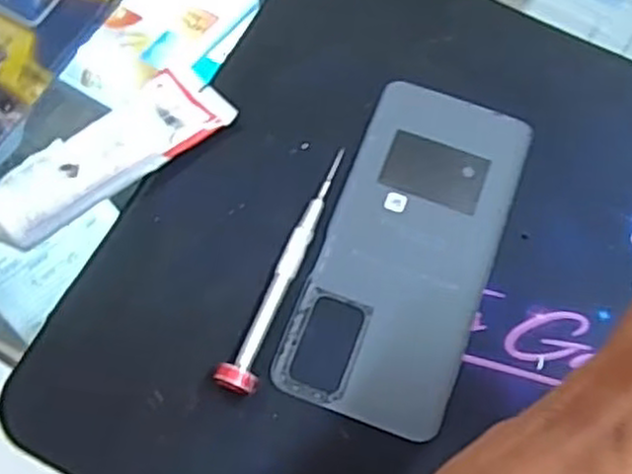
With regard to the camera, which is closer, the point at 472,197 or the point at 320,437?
the point at 320,437

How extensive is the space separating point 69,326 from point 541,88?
0.813 ft

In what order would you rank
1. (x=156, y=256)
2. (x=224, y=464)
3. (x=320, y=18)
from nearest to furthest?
(x=224, y=464), (x=156, y=256), (x=320, y=18)

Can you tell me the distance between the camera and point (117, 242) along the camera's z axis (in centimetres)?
33.6

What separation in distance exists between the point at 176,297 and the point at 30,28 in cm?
16.1

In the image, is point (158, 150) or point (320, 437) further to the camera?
point (158, 150)

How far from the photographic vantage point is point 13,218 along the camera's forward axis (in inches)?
12.32

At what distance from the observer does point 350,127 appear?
35.4 centimetres

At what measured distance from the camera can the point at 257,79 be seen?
1.190 feet

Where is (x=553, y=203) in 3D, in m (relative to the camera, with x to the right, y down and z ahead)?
(0.111, -0.015, 0.341)

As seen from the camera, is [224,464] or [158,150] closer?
[224,464]

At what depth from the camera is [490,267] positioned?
1.081ft

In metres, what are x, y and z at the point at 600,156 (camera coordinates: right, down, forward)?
(0.136, -0.039, 0.350)

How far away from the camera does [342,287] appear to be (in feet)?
1.071

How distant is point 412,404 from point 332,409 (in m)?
0.034

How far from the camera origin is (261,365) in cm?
31.4

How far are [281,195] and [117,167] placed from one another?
2.92 inches

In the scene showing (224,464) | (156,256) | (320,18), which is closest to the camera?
(224,464)

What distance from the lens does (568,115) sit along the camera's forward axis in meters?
0.356

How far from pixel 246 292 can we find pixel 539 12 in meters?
0.399

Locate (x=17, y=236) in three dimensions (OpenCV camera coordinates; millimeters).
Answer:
(-125, 0, 315)

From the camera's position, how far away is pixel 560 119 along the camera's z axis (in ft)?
1.165

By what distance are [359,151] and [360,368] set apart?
10.3 cm
